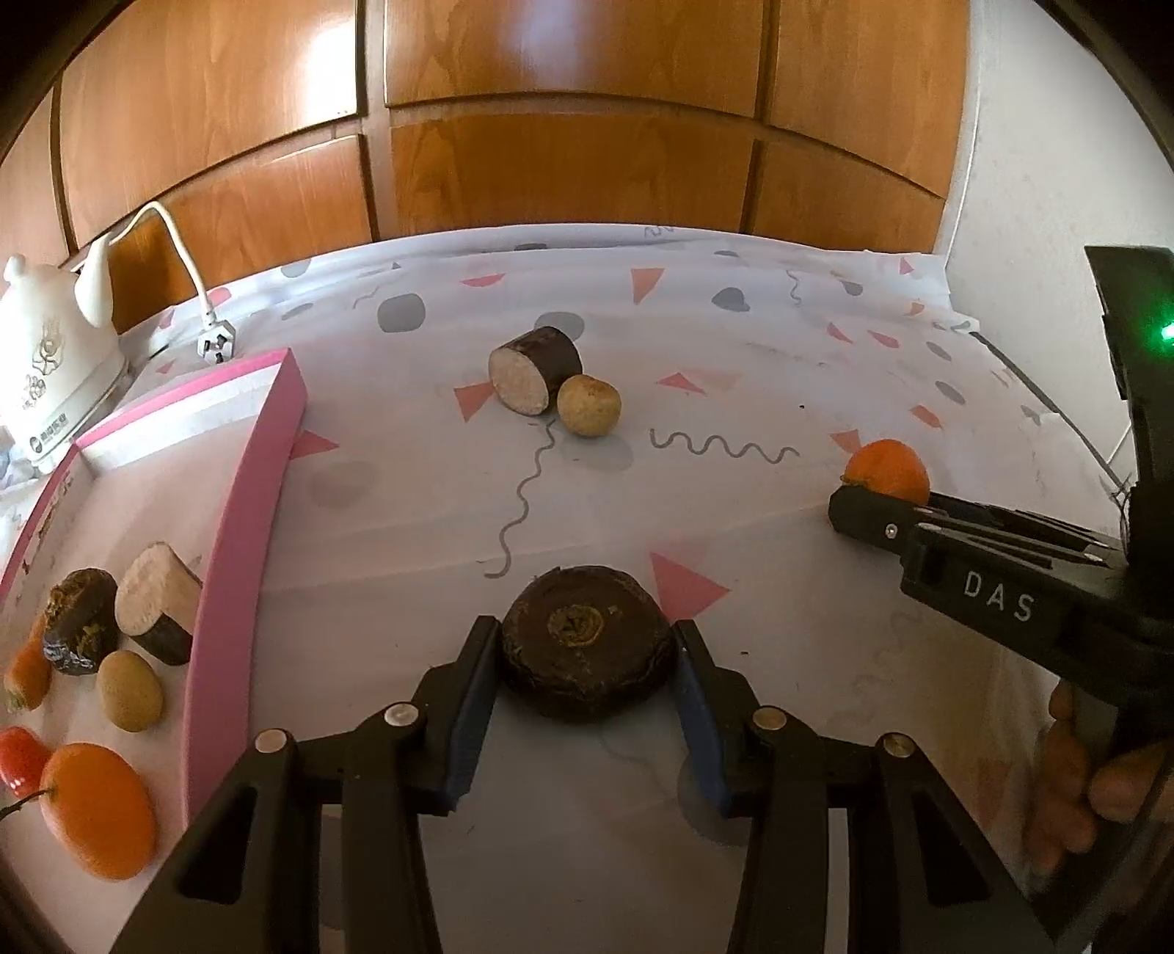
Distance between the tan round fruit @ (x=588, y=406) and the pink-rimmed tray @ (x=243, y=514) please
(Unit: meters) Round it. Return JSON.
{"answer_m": 0.13}

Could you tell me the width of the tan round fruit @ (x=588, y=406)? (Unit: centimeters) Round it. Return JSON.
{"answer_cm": 3}

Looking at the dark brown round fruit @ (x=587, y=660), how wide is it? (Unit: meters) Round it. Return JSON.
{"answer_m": 0.04}

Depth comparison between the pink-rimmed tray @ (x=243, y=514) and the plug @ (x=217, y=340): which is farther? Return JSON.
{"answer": "plug"}

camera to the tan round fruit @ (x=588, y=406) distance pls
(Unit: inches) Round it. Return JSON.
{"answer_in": 7}

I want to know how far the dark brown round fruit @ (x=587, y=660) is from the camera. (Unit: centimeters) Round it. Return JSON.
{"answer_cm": 10}

